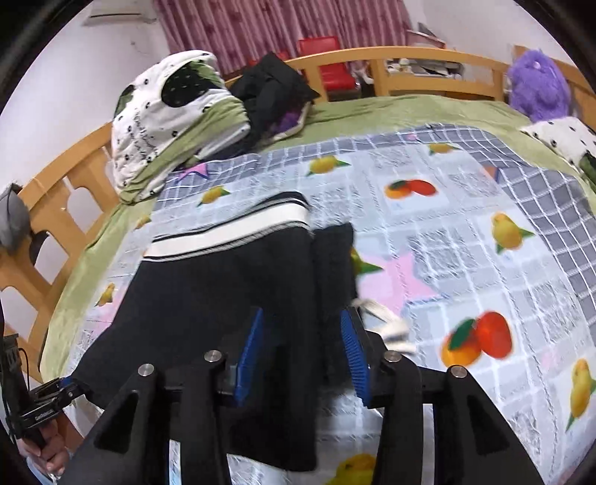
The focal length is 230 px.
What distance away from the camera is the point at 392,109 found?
2.124 ft

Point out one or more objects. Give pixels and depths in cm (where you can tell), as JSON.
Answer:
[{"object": "pants", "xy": [224, 284], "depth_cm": 22.5}, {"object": "wooden bed rail", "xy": [410, 63]}, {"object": "black garment", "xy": [272, 93], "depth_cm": 58.0}, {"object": "white drawstring", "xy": [395, 327], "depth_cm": 18.5}, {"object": "spotted pillow", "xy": [563, 138]}]

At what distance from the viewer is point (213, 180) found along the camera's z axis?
1.874ft

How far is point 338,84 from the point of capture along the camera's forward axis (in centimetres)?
133.7

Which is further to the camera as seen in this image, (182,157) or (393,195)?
(182,157)

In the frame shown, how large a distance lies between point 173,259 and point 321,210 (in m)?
0.225

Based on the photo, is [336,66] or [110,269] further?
[336,66]

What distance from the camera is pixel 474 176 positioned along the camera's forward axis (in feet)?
0.976

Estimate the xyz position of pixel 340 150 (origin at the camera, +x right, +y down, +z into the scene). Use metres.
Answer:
(0.086, -0.230, 0.473)

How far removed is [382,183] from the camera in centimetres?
34.2

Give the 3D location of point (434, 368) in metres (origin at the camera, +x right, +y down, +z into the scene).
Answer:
(0.115, 0.099, 0.158)

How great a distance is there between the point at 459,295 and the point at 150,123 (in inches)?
34.12

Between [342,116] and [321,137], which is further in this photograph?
[342,116]

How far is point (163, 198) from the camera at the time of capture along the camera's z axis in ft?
1.923

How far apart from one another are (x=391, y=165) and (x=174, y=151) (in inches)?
24.42

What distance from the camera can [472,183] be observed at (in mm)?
289

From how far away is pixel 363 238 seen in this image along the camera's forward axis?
11.26 inches

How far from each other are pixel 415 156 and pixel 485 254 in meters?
0.241
